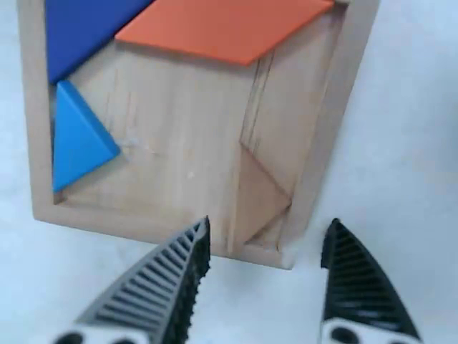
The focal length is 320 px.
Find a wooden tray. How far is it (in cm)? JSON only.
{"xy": [323, 122], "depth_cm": 12.6}
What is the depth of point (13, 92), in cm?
12.1
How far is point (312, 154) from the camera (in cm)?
13.2
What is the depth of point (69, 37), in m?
0.111
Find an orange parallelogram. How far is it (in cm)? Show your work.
Location: (222, 29)
Edges: (117, 32), (293, 32)
Size in the image = 293 - 117 = 176 px
Actual size ≈ 6.0 cm
Depth = focal length · actual size / size in the image = 320 · 6.0 / 176 = 10.9 cm
